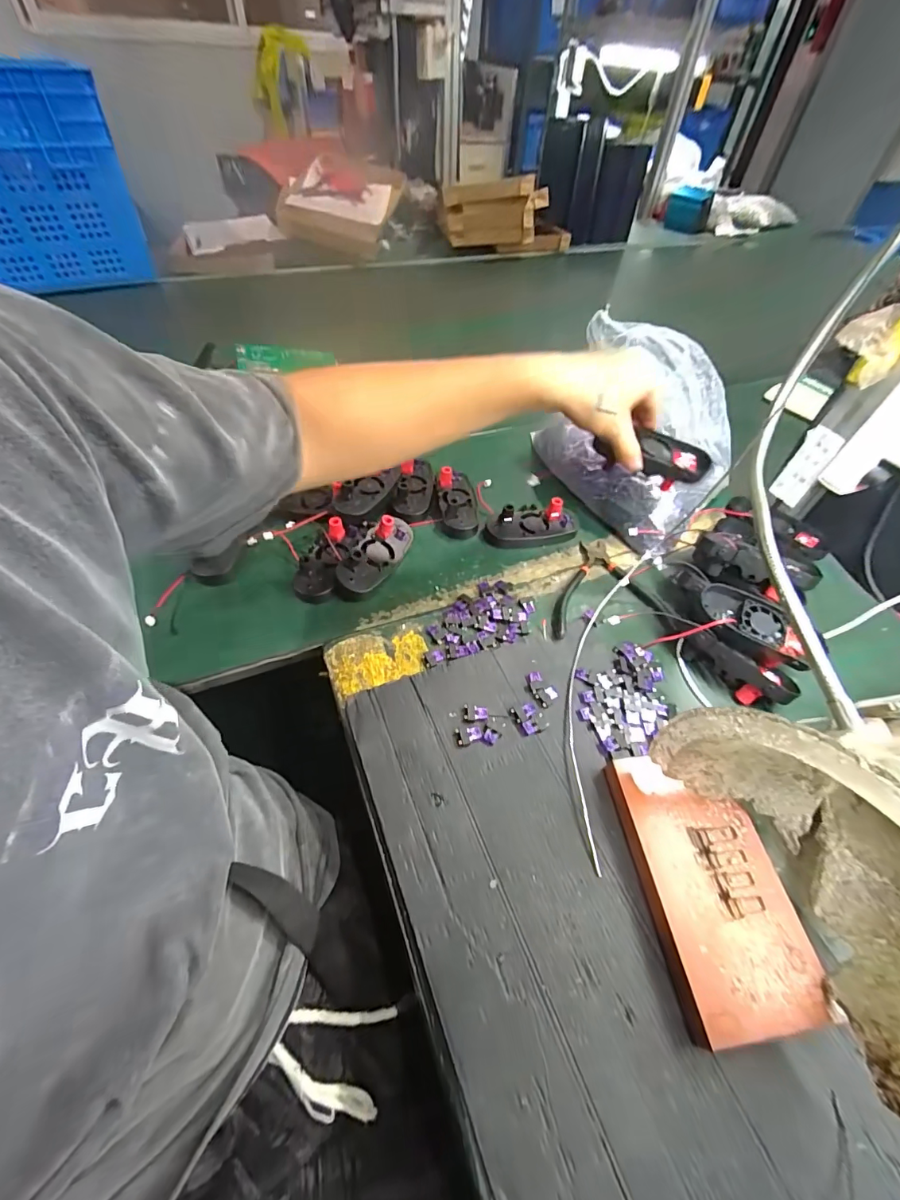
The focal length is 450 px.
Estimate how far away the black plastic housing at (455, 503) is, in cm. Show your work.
Edges: (448, 466), (451, 538)
Actual span ≈ 9.0 cm
Apparent span = √((451 − 448)² + (538 − 466)²) = 72 px
Distance from the camera = focal length × actual span ÷ apparent span = 450 × 9.0 ÷ 72 = 56.2 cm
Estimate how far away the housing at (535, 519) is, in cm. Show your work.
Edges: (482, 532), (572, 517)
Actual span ≈ 10.9 cm
Apparent span = √((572 − 482)² + (532 − 517)²) = 91 px
Distance from the camera = focal length × actual span ÷ apparent span = 450 × 10.9 ÷ 91 = 53.9 cm
